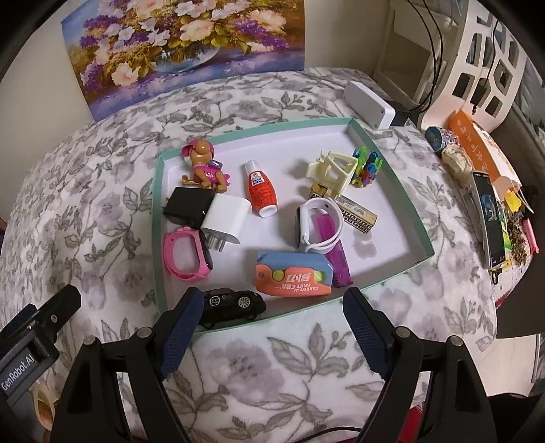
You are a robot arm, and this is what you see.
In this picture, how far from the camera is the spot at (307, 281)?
Judging by eye, the spot at (307, 281) is 18.0 centimeters from the camera.
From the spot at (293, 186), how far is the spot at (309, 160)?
The direct distance between the spot at (293, 186) and the spot at (309, 160) works out to 5.0 centimeters.
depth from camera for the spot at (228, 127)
The estimated depth of the spot at (228, 127) from the camera is 30.5 centimeters.
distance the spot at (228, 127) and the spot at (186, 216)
The direct distance between the spot at (228, 127) and the spot at (186, 216) works out to 18.5 centimeters.
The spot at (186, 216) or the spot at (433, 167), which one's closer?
Of the two, the spot at (433, 167) and the spot at (186, 216), the one nearest the camera is the spot at (186, 216).
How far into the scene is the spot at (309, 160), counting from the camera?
Measured from the camera, the spot at (309, 160) is 26.9 centimeters away.
